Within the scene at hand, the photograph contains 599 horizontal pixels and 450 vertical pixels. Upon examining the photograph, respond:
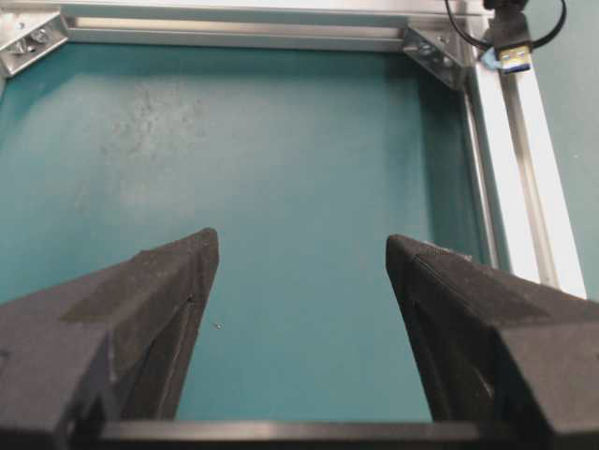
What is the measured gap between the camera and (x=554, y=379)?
87 mm

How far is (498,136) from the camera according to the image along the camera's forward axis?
27.1 cm

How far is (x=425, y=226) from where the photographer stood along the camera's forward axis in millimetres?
281

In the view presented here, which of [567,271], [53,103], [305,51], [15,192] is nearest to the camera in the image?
[567,271]

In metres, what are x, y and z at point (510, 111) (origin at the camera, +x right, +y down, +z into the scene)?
(0.107, -0.053, 0.287)

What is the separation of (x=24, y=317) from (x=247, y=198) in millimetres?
186

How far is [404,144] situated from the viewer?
0.302 meters

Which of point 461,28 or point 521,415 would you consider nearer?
point 521,415

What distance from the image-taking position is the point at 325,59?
327 mm

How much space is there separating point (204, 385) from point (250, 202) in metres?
0.088

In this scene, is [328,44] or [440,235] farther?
[328,44]

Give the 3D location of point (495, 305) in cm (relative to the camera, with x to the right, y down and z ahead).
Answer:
(3.5, 1.4, 10.1)

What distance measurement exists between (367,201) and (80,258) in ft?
0.441

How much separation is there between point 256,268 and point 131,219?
0.063m

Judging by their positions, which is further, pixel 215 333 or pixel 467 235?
pixel 467 235

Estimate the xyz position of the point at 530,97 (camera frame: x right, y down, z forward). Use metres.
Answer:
(0.115, -0.059, 0.283)

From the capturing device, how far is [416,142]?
303 millimetres

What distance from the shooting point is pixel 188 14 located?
1.005 ft

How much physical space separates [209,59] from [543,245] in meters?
0.193

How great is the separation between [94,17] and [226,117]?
87 millimetres

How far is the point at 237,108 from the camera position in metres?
0.308

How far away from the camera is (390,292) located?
0.265 metres

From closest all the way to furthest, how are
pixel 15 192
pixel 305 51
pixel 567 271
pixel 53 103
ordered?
pixel 567 271
pixel 15 192
pixel 53 103
pixel 305 51
